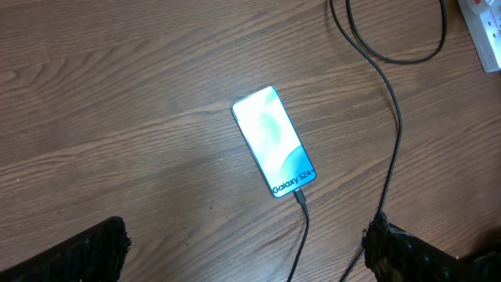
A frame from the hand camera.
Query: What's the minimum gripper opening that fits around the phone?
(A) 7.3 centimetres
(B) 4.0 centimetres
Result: A
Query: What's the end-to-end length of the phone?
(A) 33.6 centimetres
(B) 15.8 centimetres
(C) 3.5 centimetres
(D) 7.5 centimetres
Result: B
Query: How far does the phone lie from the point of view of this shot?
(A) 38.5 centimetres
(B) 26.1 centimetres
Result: A
